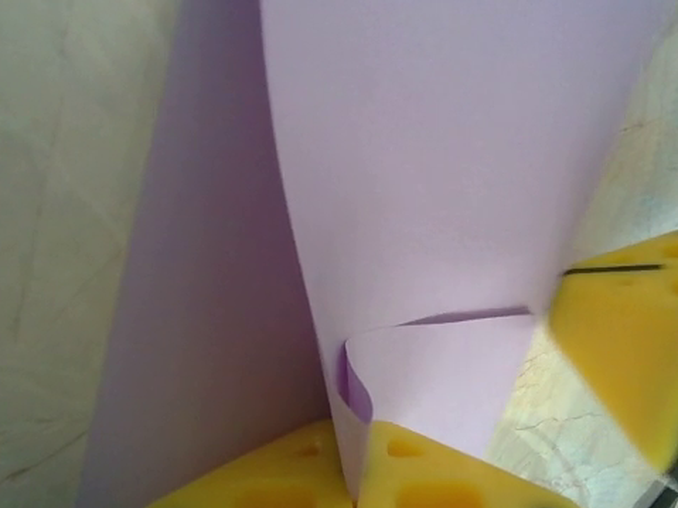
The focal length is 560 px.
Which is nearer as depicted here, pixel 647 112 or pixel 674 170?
pixel 647 112

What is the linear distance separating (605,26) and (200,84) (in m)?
0.092

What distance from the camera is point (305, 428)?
0.288 feet

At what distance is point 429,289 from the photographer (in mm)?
100

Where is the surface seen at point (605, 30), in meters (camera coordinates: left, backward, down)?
(-0.055, -0.111, -0.046)

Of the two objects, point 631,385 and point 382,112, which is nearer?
point 382,112

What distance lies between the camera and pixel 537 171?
0.369 feet

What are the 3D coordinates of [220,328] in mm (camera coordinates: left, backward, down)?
(15, -71, 9)

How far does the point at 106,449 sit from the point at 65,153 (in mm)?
36

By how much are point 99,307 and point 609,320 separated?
0.098 meters

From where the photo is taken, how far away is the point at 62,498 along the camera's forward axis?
65 millimetres

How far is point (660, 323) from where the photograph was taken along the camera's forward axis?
0.334 feet

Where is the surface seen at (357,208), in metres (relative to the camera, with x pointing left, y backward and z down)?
(-0.003, -0.081, -0.007)

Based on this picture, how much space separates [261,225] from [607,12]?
88 mm

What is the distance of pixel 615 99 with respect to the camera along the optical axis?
12.6cm

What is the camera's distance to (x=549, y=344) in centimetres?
15.3

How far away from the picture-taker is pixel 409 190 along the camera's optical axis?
0.286ft

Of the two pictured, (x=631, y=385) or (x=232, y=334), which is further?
(x=631, y=385)

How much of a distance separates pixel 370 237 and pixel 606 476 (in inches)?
9.84

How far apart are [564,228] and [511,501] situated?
0.267ft

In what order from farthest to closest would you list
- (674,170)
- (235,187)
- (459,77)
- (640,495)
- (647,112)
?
(640,495), (674,170), (647,112), (459,77), (235,187)

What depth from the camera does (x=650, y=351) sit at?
104 mm

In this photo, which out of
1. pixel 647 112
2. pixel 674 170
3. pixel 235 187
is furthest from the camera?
pixel 674 170
